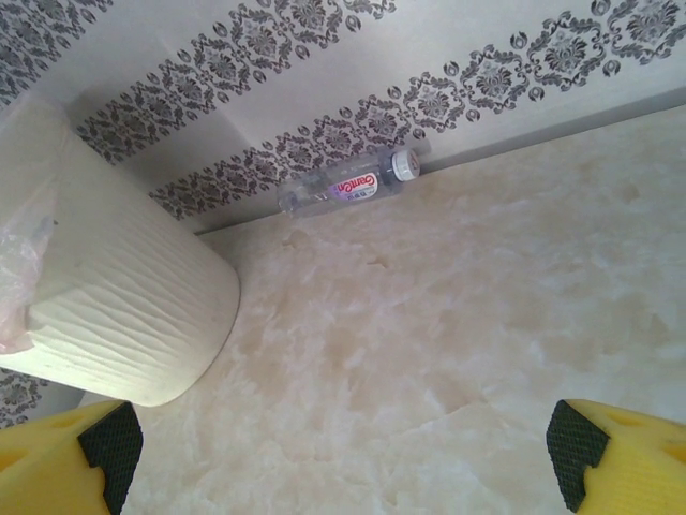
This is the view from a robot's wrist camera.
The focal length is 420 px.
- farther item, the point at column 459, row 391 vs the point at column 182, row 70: point at column 182, row 70
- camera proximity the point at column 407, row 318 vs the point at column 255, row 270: point at column 407, row 318
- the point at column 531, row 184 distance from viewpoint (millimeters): 386
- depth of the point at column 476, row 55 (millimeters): 368
